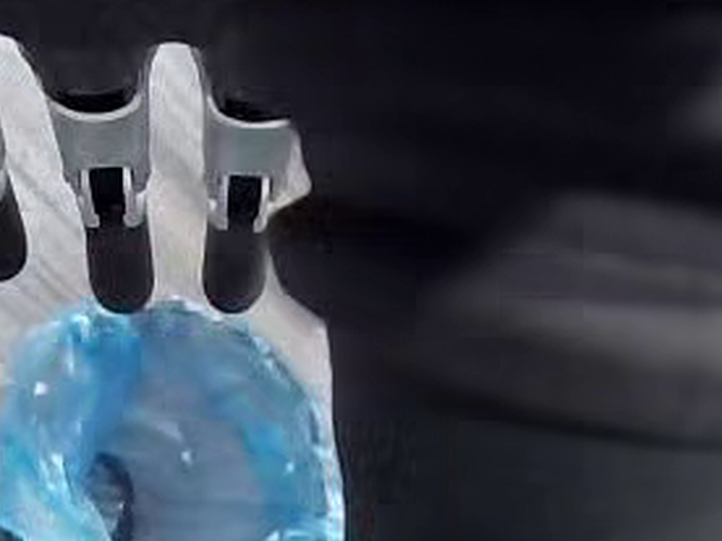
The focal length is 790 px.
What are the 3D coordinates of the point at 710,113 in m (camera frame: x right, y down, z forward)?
(0.019, -0.008, 0.048)

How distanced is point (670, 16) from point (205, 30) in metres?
0.04

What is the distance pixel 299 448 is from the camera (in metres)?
0.50

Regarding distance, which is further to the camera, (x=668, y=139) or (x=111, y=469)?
(x=111, y=469)

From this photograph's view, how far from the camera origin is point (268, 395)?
50.3cm

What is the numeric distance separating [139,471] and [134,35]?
542mm

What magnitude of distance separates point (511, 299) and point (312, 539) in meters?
0.47

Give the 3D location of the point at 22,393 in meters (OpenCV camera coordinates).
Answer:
(-0.185, 0.066, 0.408)

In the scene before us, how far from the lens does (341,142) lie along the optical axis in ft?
0.18

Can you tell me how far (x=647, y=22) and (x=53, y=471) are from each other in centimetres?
39.5

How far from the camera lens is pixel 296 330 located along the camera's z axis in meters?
0.80

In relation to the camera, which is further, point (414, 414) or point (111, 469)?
point (111, 469)

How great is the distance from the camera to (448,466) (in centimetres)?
5.5

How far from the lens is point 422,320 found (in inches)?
2.04

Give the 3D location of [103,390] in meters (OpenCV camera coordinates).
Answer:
(-0.156, 0.072, 0.457)

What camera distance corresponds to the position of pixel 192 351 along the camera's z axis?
0.49 meters

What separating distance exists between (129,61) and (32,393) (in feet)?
1.09

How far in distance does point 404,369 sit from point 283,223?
1.7 centimetres

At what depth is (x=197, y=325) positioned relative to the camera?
480 mm

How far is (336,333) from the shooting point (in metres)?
0.06
